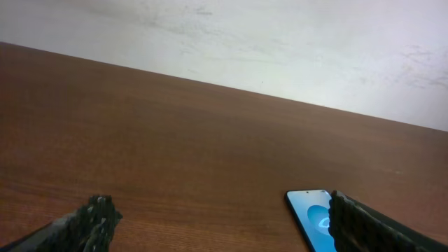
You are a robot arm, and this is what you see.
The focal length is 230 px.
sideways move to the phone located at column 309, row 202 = right 121 mm
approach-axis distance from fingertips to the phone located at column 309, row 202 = 172 mm
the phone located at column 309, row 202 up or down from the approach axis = down
